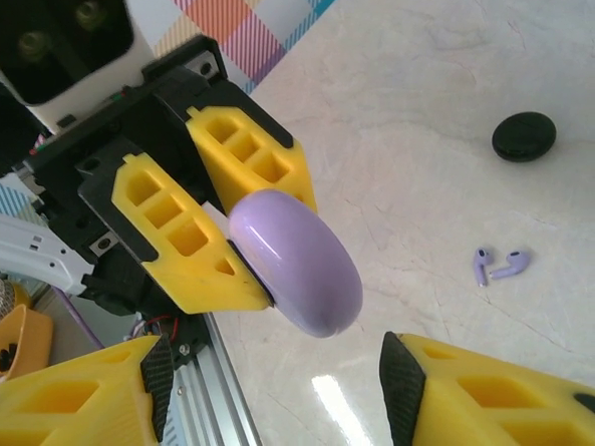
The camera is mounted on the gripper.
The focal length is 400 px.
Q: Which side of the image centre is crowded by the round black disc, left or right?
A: Right
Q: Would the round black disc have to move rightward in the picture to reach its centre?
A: No
